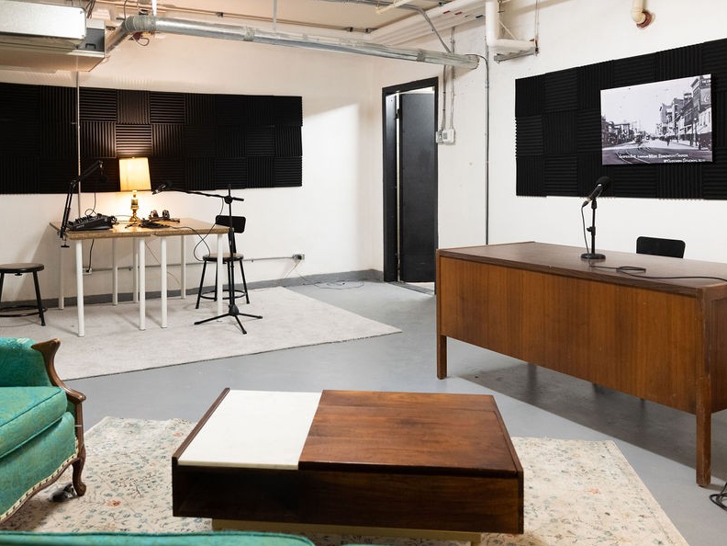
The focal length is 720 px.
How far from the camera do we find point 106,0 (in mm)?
6688

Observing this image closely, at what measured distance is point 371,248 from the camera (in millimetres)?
9127

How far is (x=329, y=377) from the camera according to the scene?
470 cm

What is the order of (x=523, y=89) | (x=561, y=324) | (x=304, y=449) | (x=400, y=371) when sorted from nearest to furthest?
(x=304, y=449) → (x=561, y=324) → (x=400, y=371) → (x=523, y=89)

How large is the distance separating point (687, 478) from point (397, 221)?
5895 millimetres

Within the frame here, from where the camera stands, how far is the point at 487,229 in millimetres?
7157

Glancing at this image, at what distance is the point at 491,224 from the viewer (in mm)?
7127

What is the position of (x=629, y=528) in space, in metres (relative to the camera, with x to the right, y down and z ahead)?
(0.96, 0.92, 2.65)

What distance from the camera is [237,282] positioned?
8.36 m

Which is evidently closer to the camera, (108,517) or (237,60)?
(108,517)

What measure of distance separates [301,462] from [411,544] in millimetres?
655

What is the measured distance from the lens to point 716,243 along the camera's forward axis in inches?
203

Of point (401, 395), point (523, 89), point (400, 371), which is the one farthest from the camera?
point (523, 89)

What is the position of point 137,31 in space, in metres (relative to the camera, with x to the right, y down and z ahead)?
(-1.85, -1.97, 5.82)

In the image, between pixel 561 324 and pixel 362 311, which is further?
pixel 362 311

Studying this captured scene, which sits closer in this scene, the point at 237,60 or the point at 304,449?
the point at 304,449

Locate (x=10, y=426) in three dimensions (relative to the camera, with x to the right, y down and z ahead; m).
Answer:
(-1.15, 0.50, 2.31)

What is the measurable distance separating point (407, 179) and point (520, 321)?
486cm

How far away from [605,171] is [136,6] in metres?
4.62

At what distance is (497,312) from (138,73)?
202 inches

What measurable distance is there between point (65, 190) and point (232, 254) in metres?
2.10

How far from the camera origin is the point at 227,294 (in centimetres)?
791

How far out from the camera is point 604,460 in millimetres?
3280
